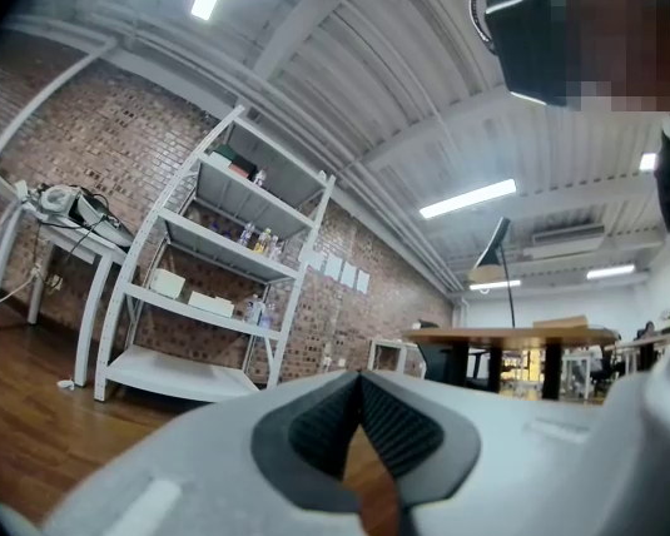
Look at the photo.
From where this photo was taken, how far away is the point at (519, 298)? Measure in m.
3.566 m
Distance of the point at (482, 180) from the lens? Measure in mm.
2041 mm
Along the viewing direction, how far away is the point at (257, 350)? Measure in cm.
149.3 cm
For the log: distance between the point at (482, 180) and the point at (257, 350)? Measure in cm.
333.2 cm
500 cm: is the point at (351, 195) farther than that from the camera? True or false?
false
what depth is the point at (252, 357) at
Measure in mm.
1448 mm
